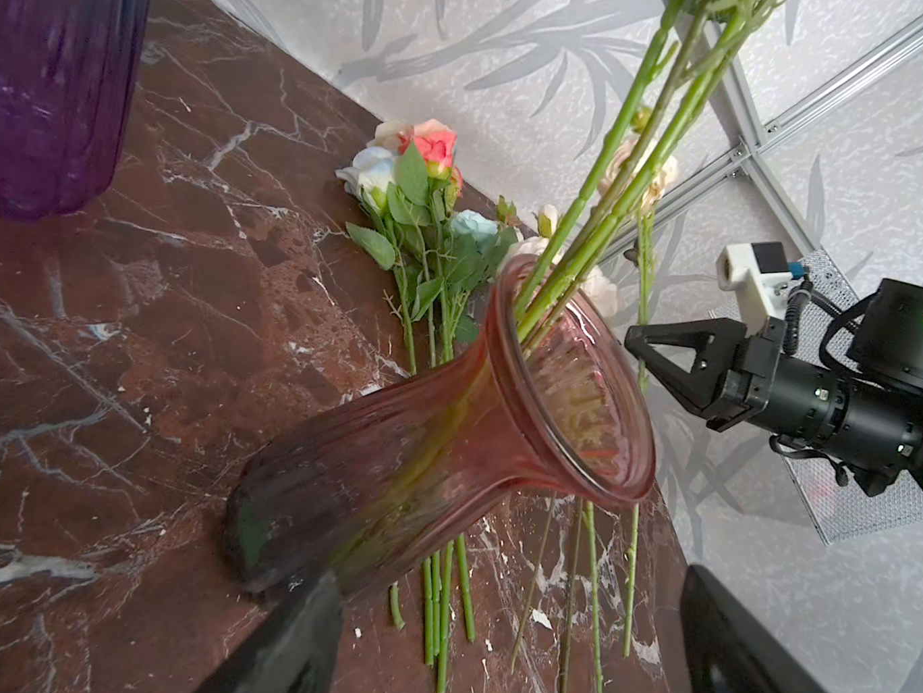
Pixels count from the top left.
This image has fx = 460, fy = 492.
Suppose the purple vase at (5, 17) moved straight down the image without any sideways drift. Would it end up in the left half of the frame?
Yes
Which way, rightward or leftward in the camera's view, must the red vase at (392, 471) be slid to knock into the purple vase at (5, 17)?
Leftward
